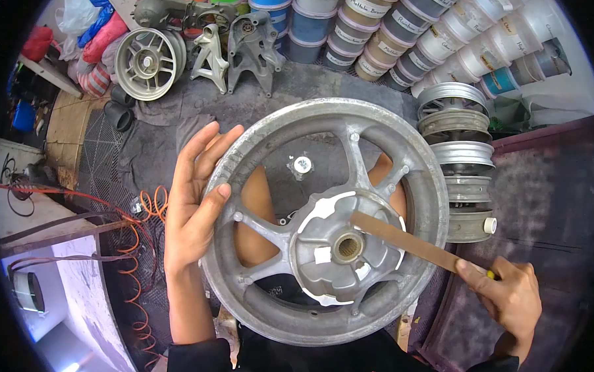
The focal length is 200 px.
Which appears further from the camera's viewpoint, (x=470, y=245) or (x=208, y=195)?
(x=470, y=245)

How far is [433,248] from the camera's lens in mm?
178

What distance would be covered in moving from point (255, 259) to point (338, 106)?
26.1 centimetres

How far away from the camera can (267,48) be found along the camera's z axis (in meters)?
0.585

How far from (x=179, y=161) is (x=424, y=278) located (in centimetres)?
37.2

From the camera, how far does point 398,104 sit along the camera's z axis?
0.836 m

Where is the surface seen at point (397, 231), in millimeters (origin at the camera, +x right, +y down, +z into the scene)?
(111, 51, 201)

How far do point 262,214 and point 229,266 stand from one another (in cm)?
12.7

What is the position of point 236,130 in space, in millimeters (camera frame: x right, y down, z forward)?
(-64, -58, 203)

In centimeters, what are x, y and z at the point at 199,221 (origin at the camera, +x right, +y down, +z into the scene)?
(-9.5, 3.4, 17.8)

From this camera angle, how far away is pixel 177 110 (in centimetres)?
74.0

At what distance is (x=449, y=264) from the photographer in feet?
0.545

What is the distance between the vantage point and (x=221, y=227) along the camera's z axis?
0.232m

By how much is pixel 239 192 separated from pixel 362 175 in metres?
0.154

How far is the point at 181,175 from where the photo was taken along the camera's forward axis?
169 millimetres

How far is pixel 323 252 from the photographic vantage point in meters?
0.215

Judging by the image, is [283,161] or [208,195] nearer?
[208,195]

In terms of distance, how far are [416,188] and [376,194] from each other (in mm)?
111

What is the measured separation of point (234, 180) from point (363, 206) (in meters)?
0.156

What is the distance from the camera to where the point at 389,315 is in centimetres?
25.5
